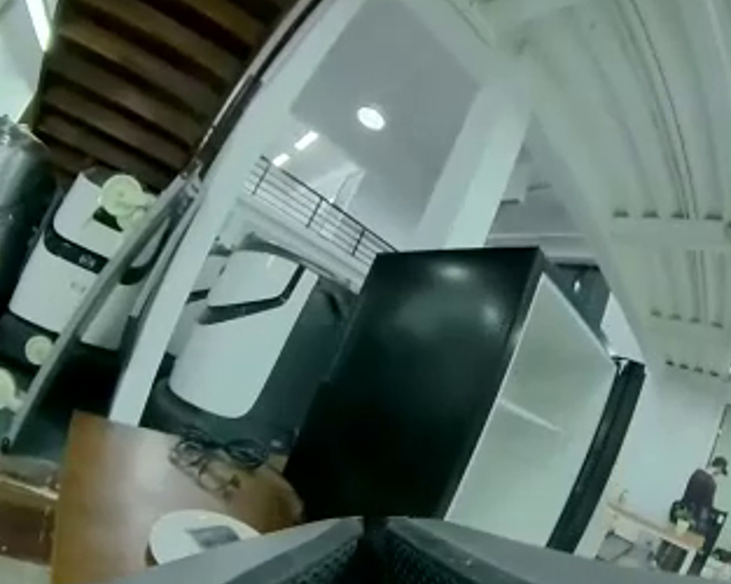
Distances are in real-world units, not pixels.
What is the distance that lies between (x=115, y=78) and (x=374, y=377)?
15.605 ft

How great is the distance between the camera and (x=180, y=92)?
353.0cm

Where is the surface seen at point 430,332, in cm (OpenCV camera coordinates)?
(12.2, 7.5, 64.7)

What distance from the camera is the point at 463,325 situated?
60.4 centimetres

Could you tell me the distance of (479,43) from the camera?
2773 mm

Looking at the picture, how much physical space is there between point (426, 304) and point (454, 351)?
12.7 centimetres

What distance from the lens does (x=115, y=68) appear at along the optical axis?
3.293 meters

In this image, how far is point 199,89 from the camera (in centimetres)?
362.3

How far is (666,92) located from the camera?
264.2cm

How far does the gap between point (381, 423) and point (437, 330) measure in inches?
8.13

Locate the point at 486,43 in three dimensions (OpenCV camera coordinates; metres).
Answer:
(1.025, -2.233, 2.778)

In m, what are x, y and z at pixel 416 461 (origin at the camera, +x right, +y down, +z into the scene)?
(0.086, 0.283, 0.539)

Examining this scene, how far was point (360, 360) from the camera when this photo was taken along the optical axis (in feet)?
2.449

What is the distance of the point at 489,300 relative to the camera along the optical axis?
595 millimetres

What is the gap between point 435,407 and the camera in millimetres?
563
